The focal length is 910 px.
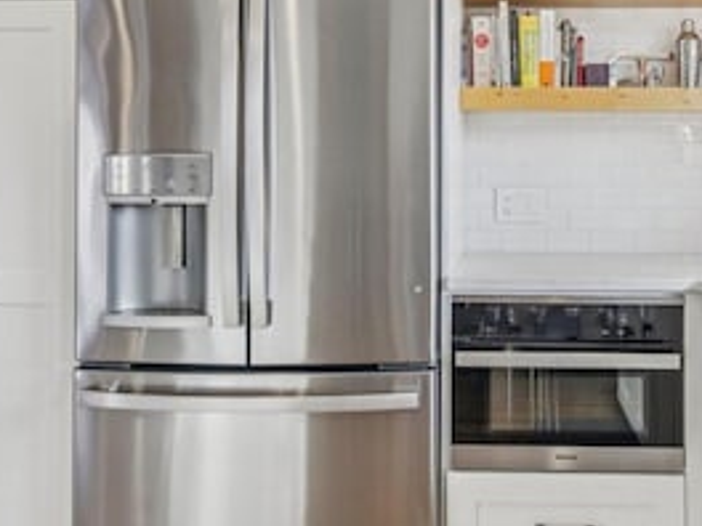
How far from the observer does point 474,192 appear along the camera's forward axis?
3.15 meters

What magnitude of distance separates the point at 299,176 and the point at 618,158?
1.28 metres

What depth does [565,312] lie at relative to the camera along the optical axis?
236 cm

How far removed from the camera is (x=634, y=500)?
2.37 m

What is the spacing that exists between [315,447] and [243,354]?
296mm

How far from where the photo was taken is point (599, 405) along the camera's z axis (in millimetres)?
2387

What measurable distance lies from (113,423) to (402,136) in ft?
3.40

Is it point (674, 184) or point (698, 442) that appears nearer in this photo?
point (698, 442)

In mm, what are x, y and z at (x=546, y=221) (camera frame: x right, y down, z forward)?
(684, -144, 3096)

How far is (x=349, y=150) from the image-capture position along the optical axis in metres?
2.30

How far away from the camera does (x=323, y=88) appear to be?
2297 mm

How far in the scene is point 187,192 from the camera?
7.74 ft

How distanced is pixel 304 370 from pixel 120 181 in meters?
0.65

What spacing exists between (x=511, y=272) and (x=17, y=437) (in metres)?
1.40

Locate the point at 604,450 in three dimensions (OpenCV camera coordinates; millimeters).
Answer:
(684, 504, 2387)

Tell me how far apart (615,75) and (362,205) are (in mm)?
1227

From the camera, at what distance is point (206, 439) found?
2.42m

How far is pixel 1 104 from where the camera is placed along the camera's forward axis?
103 inches

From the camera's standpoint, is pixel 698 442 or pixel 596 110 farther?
pixel 596 110

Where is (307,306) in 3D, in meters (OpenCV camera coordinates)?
(-0.10, 0.11, 2.35)

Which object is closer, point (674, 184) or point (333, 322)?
point (333, 322)
